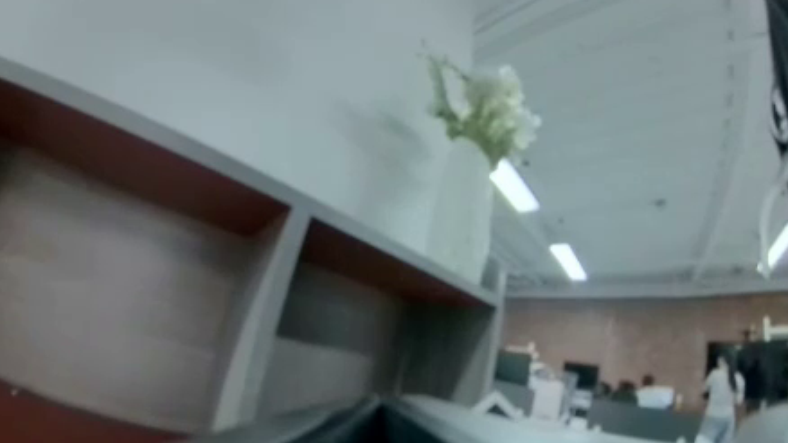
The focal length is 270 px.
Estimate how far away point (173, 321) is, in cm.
20.3
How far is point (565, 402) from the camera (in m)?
1.763
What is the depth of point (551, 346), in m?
4.081
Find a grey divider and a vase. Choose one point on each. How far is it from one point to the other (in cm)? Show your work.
Grey divider: at (252, 325), depth: about 14.5 cm
Vase: at (459, 222), depth: about 29.6 cm
Difference in the image plane: about 18.3 cm
Depth difference = 29.6 - 14.5 = 15.1 cm
Straight-line distance = sqrt(difference in the image plane^2 + depth difference^2) = sqrt(18.3^2 + 15.1^2) = 23.7 cm
